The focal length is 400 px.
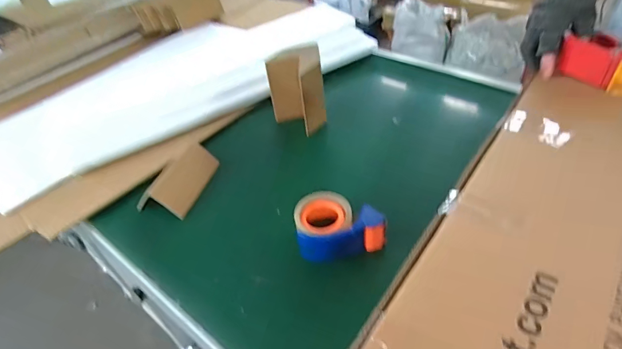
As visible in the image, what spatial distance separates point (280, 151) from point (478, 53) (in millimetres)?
1318

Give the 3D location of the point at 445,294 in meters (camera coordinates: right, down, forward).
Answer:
(0.135, 0.120, 0.398)

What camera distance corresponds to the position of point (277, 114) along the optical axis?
0.884 meters

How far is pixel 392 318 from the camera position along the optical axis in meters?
0.388

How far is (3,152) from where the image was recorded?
97.3 centimetres

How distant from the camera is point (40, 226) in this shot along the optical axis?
0.741 meters

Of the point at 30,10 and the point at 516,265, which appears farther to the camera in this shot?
the point at 30,10

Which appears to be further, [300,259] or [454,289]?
[300,259]

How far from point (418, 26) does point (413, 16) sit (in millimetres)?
60

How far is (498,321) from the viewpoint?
368 millimetres

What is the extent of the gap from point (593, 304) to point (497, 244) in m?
0.097

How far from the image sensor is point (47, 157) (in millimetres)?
1081

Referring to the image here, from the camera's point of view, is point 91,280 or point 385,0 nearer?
point 91,280

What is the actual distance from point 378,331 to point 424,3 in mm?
1757

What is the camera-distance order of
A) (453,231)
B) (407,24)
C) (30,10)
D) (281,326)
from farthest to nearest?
1. (407,24)
2. (30,10)
3. (281,326)
4. (453,231)

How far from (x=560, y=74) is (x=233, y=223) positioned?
623 millimetres

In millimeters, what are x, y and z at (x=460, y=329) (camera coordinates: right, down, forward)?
(140, 145, 370)

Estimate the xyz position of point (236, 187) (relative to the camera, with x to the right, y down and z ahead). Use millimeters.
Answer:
(-154, 28, 823)

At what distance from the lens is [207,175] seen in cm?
77.0

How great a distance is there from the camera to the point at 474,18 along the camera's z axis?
1.736 m

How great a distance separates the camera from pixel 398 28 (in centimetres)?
188.8

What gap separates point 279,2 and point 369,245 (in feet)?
3.475

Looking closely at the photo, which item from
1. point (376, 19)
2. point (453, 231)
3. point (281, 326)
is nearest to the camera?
point (453, 231)
